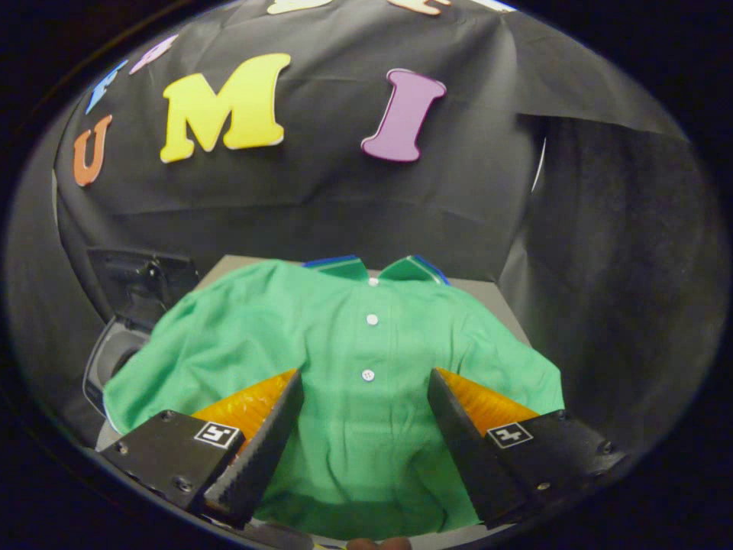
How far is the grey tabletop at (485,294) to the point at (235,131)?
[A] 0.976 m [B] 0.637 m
[B]
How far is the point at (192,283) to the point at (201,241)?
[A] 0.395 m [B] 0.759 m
[A]
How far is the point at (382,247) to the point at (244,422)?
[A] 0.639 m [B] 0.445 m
[A]
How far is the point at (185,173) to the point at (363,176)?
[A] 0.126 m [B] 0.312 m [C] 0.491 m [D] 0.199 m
[C]
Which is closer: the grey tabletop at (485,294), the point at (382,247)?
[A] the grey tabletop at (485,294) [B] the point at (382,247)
[A]
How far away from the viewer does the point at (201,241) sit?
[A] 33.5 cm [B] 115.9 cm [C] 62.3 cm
[C]
